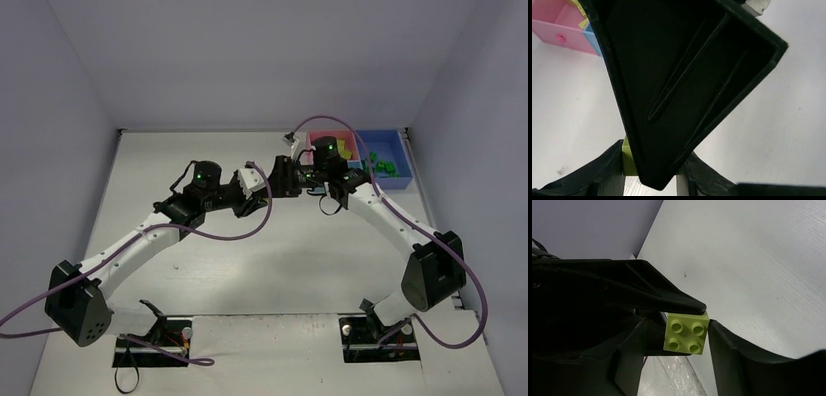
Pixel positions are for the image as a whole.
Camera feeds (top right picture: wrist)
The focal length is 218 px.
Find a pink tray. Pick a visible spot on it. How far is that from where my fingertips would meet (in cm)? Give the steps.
Where the fingertips would meet: pixel (649, 146), depth: about 14.9 cm
Pink tray: pixel (548, 26), depth: about 40.9 cm
Forward = object depth - fingertip depth = 40.9 - 14.9 = 26.0 cm
Right of the fingertips: about -20.1 cm
Down from the fingertips: about -19.8 cm
Total distance = sqrt(forward^2 + right^2 + down^2) = sqrt(26.0^2 + (-20.1)^2 + (-19.8)^2) = 38.4 cm
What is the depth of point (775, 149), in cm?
34.2
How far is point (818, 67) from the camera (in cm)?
37.5
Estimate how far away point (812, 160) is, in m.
0.33
